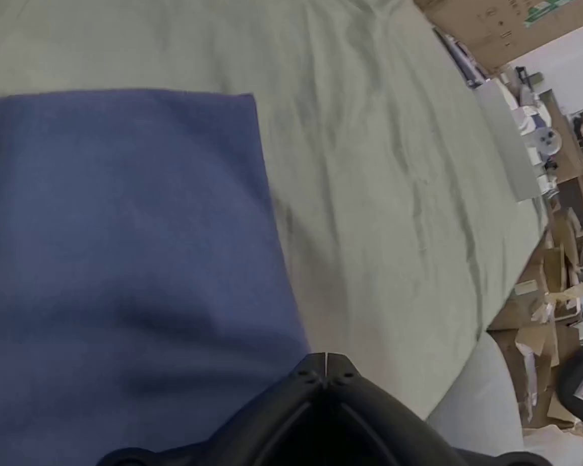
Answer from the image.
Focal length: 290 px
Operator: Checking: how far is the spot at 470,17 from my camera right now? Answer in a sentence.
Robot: The spot at 470,17 appears at a camera distance of 48.8 cm.
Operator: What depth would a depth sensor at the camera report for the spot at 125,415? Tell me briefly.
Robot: The depth at the spot at 125,415 is 8.6 cm.
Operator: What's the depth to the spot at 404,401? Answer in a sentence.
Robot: Measured from the camera, the spot at 404,401 is 17.7 cm away.
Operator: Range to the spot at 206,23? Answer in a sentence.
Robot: The distance between the camera and the spot at 206,23 comes out to 15.4 cm.
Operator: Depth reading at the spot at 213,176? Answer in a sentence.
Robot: The estimated depth of the spot at 213,176 from the camera is 13.3 cm.
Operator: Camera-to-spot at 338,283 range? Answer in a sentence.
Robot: The distance between the lens and the spot at 338,283 is 16.5 cm.
